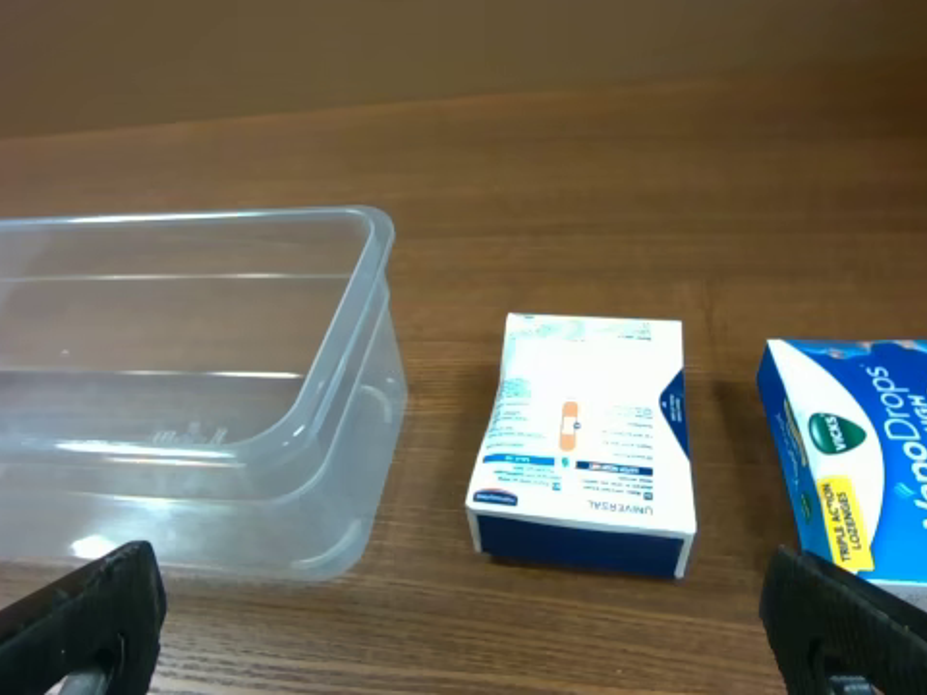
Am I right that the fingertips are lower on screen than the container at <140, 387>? yes
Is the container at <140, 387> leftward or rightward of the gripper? left
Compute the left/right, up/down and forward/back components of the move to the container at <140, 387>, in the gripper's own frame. 7.5 inches left, 3.8 inches down, 9.2 inches forward
